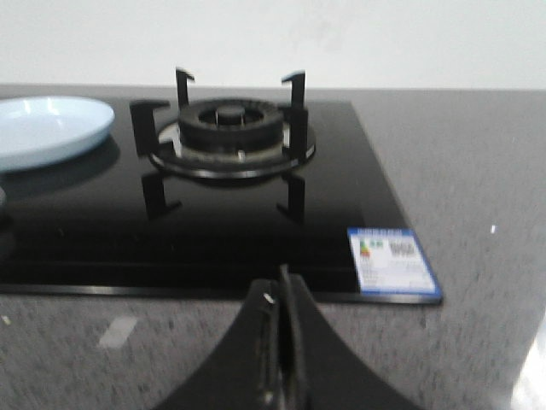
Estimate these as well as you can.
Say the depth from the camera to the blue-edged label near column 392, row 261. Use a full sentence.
In camera coordinates, the blue-edged label near column 392, row 261 has a depth of 0.267m.
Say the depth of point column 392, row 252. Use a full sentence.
In camera coordinates, point column 392, row 252 has a depth of 0.276m.
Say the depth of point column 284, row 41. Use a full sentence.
In camera coordinates, point column 284, row 41 has a depth of 0.669m.
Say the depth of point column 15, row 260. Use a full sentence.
In camera coordinates, point column 15, row 260 has a depth of 0.269m.
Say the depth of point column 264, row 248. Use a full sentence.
In camera coordinates, point column 264, row 248 has a depth of 0.279m.
